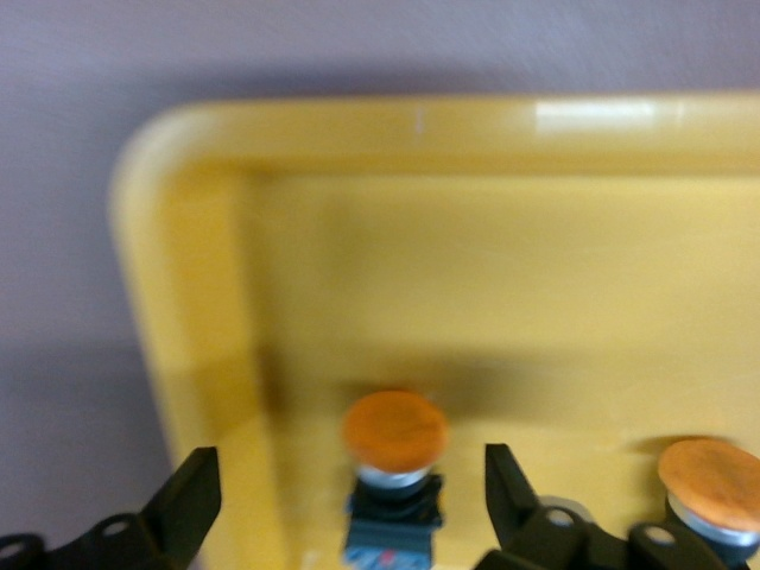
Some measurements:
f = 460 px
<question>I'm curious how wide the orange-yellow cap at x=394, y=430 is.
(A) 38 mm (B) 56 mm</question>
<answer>(A) 38 mm</answer>
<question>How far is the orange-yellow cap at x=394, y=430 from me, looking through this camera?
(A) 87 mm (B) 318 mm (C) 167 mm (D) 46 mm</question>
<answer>(C) 167 mm</answer>
